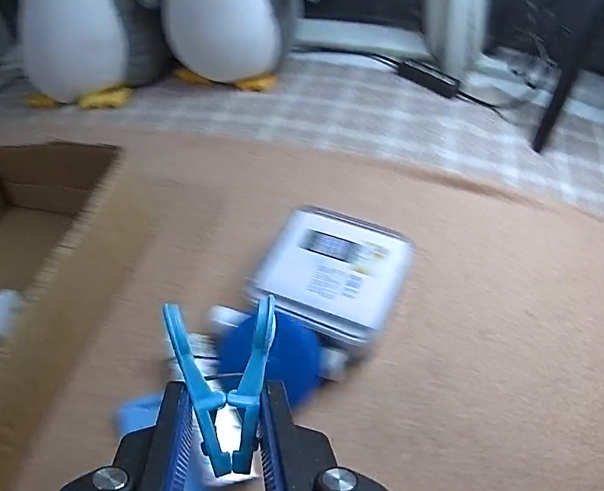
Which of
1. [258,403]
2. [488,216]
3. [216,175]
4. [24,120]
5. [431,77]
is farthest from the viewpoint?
[24,120]

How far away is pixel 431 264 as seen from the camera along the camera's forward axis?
0.832 ft

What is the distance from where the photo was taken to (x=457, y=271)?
0.250 m

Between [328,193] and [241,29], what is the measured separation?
17.5cm

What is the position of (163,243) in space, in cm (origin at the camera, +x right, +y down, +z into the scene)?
(-9.0, -0.2, 27.7)

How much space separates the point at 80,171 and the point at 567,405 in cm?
32.4

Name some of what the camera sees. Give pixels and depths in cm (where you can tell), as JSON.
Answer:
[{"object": "clear-lidded case", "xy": [332, 271]}, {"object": "blue clothes peg", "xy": [249, 379]}, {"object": "box", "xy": [50, 299], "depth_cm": 18.2}, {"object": "blue round tape measure", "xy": [283, 356], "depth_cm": 19.5}, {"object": "tripod", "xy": [572, 69], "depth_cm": 27.9}]

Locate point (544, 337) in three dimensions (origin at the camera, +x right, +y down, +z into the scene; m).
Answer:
(0.138, 0.047, 0.217)

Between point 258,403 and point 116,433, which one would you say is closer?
point 258,403

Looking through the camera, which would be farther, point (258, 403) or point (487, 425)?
point (487, 425)

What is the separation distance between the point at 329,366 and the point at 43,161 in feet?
0.774

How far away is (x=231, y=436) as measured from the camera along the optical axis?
3.79 inches

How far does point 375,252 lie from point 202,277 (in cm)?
10.2

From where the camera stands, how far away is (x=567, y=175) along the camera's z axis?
0.305 m

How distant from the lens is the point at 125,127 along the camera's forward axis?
0.377 meters

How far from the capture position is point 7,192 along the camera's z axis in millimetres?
306

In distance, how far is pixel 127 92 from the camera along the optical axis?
42.0 centimetres

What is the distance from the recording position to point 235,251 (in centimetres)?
26.9
